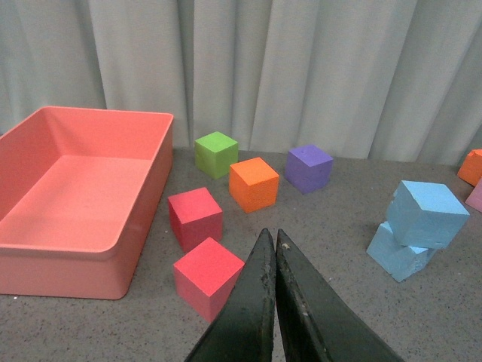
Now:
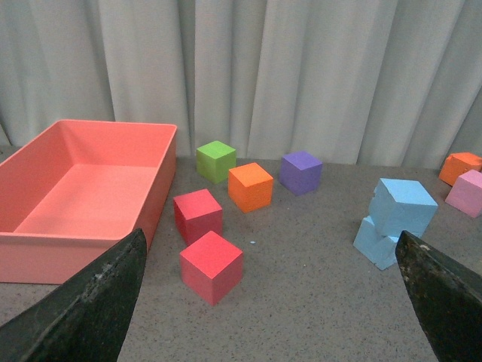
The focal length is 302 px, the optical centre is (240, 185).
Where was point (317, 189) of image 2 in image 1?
[326, 187]
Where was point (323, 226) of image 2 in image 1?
[333, 230]
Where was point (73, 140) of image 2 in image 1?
[60, 129]
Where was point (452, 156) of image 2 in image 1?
[474, 152]
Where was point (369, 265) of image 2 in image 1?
[384, 276]
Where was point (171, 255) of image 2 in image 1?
[165, 261]
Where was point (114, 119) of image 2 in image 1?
[105, 107]
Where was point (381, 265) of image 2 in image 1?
[398, 277]
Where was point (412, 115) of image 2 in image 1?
[432, 106]
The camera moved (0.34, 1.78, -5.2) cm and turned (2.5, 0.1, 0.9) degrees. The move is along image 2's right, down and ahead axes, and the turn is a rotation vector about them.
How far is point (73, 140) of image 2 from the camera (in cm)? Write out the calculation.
Match in image 1: (60, 129)
Lens distortion: small
Without the rotation = (60, 129) rotated by (-2.5, -0.1, -0.9) degrees = (60, 145)
Shift in x = 60 - 73 = -13 px
Pixels from centre = 60 - 240 = -180 px
Depth = (focal length × move right - pixels from centre × move ahead) / shift = (302 × 0.34 - (-180) × (-5.2)) / (-13) = (102.68 - 936) / (-13) = -833.32 / (-13) = 64.1 cm
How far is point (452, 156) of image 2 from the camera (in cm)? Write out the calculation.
Match in image 1: (474, 152)
Lens distortion: small
Without the rotation = (474, 152) rotated by (-2.5, -0.1, -0.9) degrees = (472, 162)
Shift in x = 472 - 452 = 20 px
Pixels from centre = 472 - 240 = 232 px
Depth = (focal length × move right - pixels from centre × move ahead) / shift = (302 × 0.34 - 232 × (-5.2)) / 20 = (102.68 - (-1206.4)) / 20 = 1309.08 / 20 = 65.5 cm
